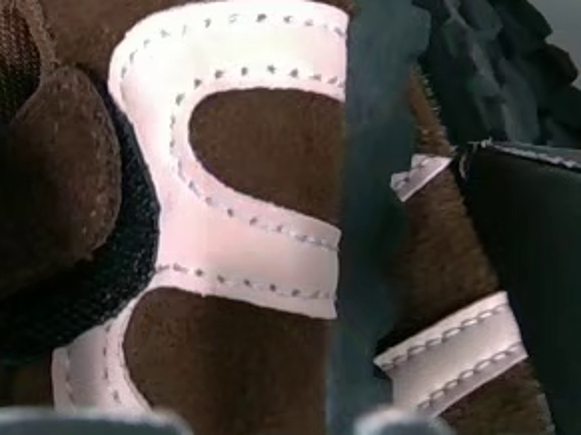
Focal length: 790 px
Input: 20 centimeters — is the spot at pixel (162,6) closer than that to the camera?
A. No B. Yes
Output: B.
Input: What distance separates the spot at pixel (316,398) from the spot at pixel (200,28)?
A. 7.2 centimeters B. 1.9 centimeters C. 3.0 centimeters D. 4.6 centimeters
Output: D.
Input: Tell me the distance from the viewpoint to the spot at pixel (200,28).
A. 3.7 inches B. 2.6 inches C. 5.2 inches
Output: A.
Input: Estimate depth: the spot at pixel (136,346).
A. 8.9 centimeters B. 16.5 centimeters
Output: A.
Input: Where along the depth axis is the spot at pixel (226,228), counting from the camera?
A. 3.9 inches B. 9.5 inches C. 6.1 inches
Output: A.
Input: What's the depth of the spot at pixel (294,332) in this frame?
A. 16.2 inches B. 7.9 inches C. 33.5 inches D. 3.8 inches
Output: D.
